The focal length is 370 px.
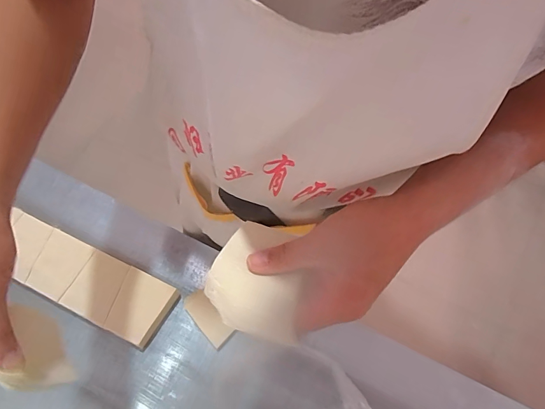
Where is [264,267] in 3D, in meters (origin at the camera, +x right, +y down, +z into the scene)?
(-0.007, 0.050, 0.288)

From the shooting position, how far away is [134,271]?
57.8 centimetres

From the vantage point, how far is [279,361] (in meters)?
0.567

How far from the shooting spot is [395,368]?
571 mm

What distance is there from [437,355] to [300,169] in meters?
1.462

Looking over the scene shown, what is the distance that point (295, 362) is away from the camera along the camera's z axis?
1.853ft

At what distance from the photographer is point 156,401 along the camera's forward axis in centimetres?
52.8

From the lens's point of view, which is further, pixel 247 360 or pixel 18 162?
pixel 247 360

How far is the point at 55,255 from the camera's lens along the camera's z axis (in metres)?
0.589

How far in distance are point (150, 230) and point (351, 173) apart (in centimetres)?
47.1

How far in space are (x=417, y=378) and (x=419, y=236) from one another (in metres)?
0.389

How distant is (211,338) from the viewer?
0.560 metres

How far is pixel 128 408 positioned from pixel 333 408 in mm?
312

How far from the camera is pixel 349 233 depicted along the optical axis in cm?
27.4

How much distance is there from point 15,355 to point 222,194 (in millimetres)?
250

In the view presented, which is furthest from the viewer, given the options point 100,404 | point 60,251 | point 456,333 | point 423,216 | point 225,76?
point 456,333

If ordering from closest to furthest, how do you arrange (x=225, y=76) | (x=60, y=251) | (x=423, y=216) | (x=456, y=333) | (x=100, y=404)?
(x=225, y=76) < (x=423, y=216) < (x=100, y=404) < (x=60, y=251) < (x=456, y=333)

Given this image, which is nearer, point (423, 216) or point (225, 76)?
point (225, 76)

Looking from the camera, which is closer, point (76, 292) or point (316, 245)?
point (316, 245)

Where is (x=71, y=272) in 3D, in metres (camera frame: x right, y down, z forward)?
(-0.333, 0.114, 0.578)

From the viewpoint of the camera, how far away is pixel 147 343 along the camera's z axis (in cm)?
56.4

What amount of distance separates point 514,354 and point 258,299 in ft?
4.963

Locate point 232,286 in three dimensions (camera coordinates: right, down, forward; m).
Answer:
(-0.033, 0.067, 0.292)
